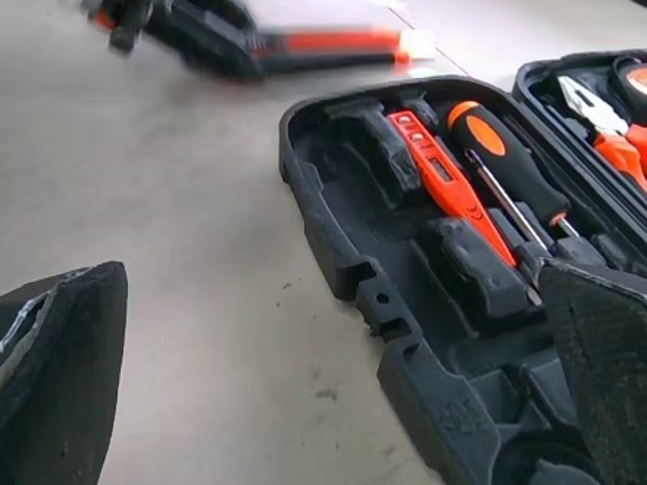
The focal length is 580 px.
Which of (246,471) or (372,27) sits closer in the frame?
(246,471)

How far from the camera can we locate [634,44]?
0.431m

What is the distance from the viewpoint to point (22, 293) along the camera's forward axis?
0.248ft

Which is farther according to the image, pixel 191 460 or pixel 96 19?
pixel 96 19

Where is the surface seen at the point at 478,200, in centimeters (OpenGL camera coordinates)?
(7.2, 2.0, -27.9)

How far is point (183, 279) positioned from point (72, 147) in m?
0.100

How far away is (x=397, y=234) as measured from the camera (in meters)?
0.269

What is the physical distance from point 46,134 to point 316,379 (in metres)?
0.187

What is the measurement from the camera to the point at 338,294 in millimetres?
247

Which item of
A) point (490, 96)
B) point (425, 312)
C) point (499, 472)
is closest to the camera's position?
point (499, 472)

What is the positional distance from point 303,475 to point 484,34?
0.324 metres

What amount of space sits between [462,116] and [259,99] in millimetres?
111

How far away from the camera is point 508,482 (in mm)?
202

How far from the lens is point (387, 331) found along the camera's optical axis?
0.226 m

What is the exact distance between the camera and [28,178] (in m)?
0.267

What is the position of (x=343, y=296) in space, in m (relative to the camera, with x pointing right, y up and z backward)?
(0.008, -0.022, -0.247)

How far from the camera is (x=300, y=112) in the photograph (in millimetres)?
283

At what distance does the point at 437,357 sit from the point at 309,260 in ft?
0.231

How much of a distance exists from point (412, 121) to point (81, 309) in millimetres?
249

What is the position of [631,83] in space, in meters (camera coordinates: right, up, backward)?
(0.174, 0.091, -0.342)

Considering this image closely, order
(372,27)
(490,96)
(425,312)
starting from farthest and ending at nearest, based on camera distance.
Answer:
(372,27)
(490,96)
(425,312)

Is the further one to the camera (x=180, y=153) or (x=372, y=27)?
(x=372, y=27)

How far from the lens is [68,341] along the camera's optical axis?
71 millimetres
